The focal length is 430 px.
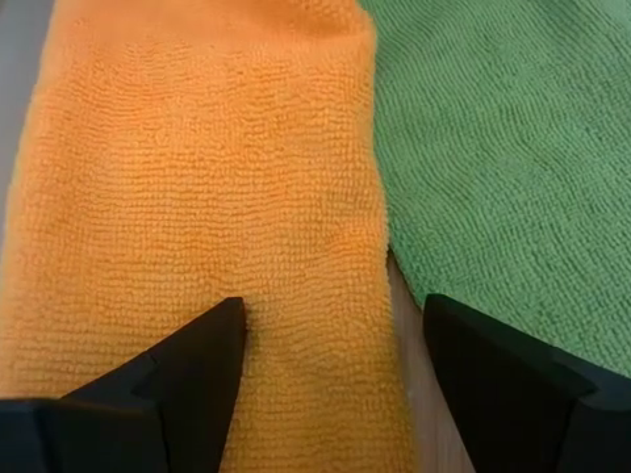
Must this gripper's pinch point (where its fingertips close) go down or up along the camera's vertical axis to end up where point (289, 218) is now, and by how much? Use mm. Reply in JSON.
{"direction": "up", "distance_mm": 25}

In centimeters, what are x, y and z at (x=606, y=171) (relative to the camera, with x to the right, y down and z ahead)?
(9.0, -2.0, 13.6)

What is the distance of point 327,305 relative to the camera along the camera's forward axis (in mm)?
109

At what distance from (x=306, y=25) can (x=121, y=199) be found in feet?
0.261

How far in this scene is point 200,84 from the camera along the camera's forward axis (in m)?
0.131

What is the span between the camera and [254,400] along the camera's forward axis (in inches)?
4.06

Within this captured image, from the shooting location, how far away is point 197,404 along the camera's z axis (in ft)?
0.227

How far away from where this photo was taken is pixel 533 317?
0.115m

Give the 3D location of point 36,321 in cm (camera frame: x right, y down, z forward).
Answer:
(-7.0, 2.1, 10.2)

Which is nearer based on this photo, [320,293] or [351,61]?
[320,293]

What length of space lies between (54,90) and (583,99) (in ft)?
0.552

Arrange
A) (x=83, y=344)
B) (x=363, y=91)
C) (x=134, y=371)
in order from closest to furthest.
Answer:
(x=134, y=371) → (x=83, y=344) → (x=363, y=91)

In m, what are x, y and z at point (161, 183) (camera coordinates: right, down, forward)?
(-0.044, -0.015, 0.118)

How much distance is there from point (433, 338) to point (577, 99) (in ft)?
0.336

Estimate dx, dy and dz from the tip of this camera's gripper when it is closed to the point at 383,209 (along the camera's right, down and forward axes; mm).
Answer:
(14, -28, 11)

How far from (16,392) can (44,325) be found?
1.6 centimetres

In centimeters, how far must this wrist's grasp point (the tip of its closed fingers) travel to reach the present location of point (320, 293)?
0.6

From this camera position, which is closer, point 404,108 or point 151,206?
point 151,206

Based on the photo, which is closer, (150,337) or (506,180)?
(150,337)

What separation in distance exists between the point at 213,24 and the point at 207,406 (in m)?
0.119

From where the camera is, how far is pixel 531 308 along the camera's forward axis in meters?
0.116

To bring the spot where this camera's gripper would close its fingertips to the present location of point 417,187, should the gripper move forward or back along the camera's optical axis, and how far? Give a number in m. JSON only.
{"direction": "forward", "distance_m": 0.019}

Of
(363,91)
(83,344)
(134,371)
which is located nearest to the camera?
(134,371)

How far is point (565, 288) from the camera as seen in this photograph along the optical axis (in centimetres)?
11.9

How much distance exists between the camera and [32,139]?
0.378ft

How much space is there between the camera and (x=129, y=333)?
10.5 cm

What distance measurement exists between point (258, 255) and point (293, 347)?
26 millimetres
